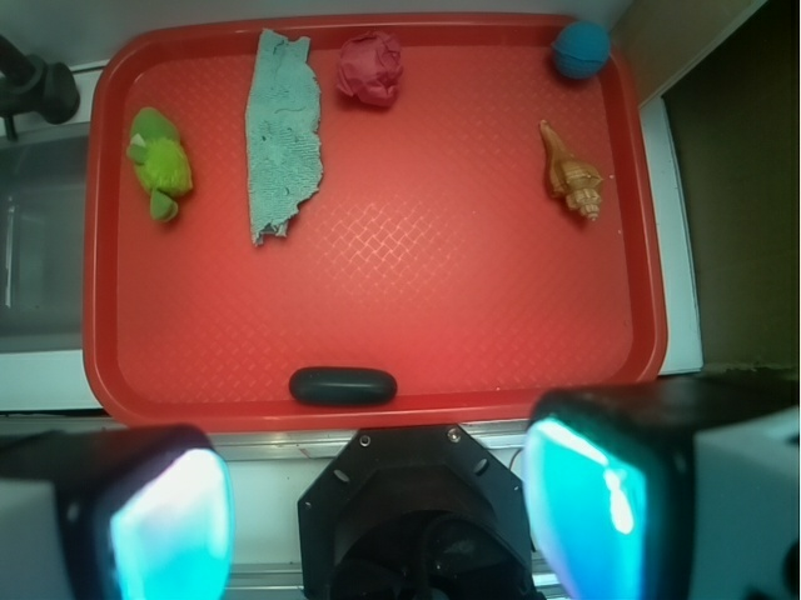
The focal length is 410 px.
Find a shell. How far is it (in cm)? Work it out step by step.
Pixel: (573, 173)
Edges: (550, 189), (578, 159)
Size in the image = sqrt((578 - 550)^2 + (189 - 159)^2) = 41 px
True size: about 2.7 cm
Depth = focal length * true size / size in the image = 410 * 2.7 / 41 = 27.0 cm
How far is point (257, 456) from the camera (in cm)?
29.0
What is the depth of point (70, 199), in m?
0.311
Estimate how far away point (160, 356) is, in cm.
29.2
